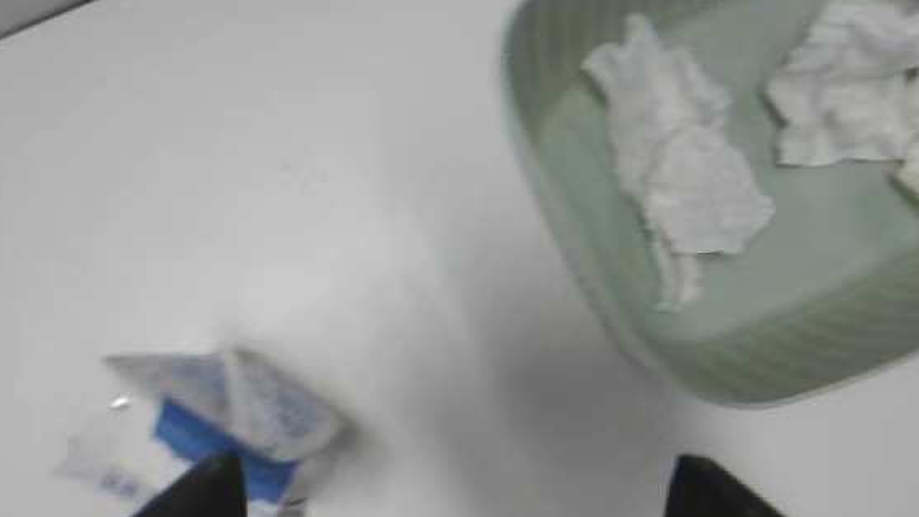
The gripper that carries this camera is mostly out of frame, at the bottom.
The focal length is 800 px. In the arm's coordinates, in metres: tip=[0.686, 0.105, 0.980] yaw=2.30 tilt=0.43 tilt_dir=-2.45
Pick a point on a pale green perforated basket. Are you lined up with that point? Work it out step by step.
Pale green perforated basket: at (845, 286)
Going straight down, the gripper lands at: (433, 410)
Gap right in the image ≈ 0.159 m
Gap up in the image ≈ 0.051 m
Image right, in the arm's axes = (cos(yaw), sin(yaw)) = (cos(2.30), sin(2.30)) = (-0.666, 0.746)
Image up, in the arm's axes = (-sin(yaw), cos(yaw)) = (-0.746, -0.666)
Move = gap right · image right + gap up · image up = 0.159 · (-0.666, 0.746) + 0.051 · (-0.746, -0.666) = (-0.144, 0.085) m
Target = tip + move = (0.686, 0.105) + (-0.144, 0.085) = (0.542, 0.190) m
Distance to move = √((-0.144)² + 0.085²) = 0.167 m
Lined up (within 0.02 m)? 0.167 ≥ 0.02, so no
